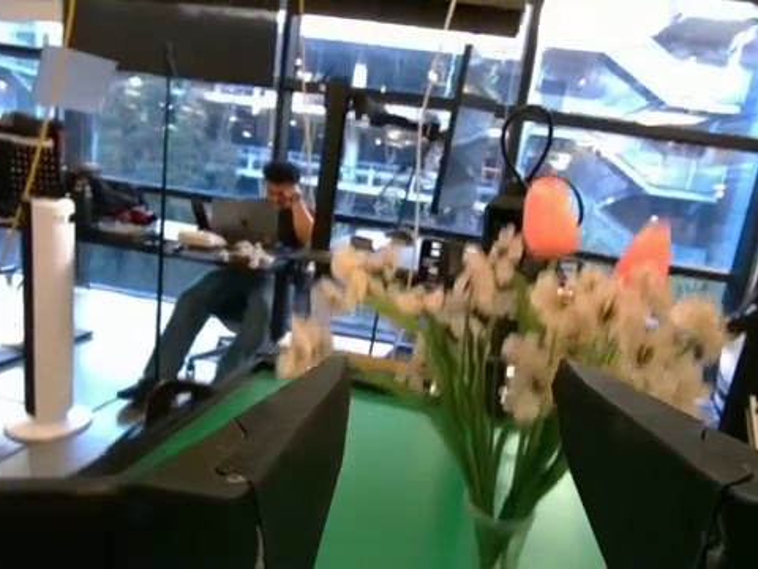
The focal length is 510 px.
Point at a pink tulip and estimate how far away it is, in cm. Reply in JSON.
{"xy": [551, 236], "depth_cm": 31.8}
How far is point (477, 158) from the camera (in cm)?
346.8
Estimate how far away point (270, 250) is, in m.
2.49
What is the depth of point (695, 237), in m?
3.44
